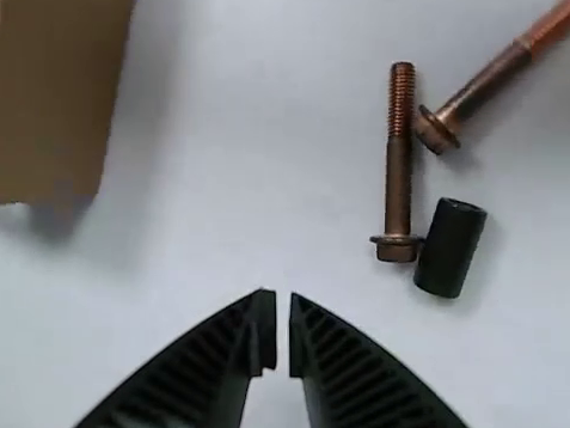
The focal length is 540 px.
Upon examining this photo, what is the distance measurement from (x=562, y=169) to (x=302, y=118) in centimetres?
10.2

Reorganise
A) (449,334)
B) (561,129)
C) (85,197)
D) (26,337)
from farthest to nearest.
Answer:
(26,337)
(85,197)
(449,334)
(561,129)

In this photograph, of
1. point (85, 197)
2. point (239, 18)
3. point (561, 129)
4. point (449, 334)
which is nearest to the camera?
point (561, 129)

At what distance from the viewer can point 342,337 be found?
11.5 centimetres

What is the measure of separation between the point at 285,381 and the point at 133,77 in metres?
0.162

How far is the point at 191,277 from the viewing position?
10.21 inches

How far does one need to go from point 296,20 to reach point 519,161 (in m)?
0.107

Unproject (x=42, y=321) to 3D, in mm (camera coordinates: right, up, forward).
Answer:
(-136, -60, 308)

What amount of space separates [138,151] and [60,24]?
2.53 inches

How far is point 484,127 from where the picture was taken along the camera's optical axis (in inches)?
7.74

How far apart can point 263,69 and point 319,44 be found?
27 mm

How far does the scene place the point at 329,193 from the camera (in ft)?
0.738

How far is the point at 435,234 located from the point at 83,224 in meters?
0.187

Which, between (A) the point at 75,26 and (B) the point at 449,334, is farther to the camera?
(A) the point at 75,26

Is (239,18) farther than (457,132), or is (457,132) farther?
(239,18)

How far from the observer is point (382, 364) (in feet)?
0.341

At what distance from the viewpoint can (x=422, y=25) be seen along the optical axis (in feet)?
0.674

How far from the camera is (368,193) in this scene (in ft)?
0.713

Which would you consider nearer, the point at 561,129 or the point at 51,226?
the point at 561,129

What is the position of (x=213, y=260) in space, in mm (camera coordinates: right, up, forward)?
(-34, -22, 253)

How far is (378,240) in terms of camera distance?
0.203 meters

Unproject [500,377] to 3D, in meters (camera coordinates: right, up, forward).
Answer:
(0.081, -0.061, 0.199)

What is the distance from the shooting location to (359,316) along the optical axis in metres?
0.222
